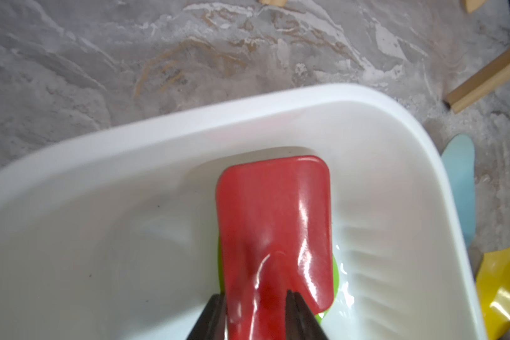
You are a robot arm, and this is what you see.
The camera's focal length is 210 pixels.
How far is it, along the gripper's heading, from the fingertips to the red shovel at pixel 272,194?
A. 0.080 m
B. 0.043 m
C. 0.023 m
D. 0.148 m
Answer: C
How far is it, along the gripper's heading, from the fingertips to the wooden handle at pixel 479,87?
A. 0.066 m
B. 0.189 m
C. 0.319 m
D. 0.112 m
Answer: D
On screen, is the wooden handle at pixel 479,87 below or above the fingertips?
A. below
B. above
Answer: B
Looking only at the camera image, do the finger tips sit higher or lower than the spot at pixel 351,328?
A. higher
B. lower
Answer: A
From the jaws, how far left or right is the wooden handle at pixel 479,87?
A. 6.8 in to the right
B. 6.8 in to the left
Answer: A
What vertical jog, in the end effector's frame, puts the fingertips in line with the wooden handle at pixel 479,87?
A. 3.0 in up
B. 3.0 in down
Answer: A
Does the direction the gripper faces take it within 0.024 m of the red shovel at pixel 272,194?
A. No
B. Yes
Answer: A
